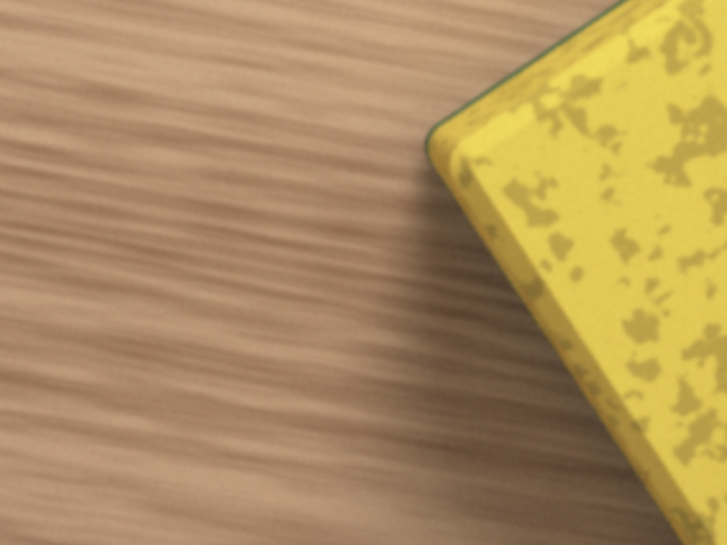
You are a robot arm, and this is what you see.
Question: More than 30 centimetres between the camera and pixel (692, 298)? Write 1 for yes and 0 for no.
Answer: 0

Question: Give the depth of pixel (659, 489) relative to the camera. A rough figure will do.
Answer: Approximately 15 centimetres.

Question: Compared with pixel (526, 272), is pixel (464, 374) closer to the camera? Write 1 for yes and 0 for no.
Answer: 0

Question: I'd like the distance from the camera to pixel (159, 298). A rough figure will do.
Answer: About 18 centimetres.

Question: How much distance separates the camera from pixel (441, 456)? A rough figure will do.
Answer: I'd say 19 centimetres.

